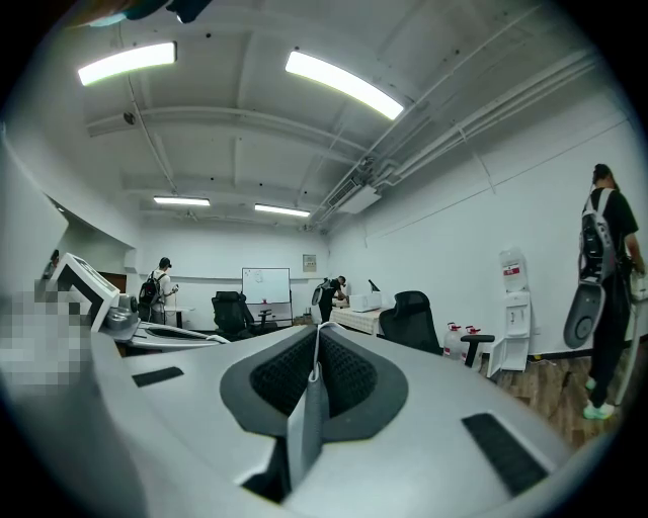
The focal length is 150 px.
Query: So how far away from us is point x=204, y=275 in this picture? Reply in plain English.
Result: It's roughly 3.34 m from the lens.
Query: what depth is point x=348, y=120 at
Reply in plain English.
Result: It's 1.70 m away.
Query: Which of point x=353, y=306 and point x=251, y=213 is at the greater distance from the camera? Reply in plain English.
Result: Point x=251, y=213 is further.
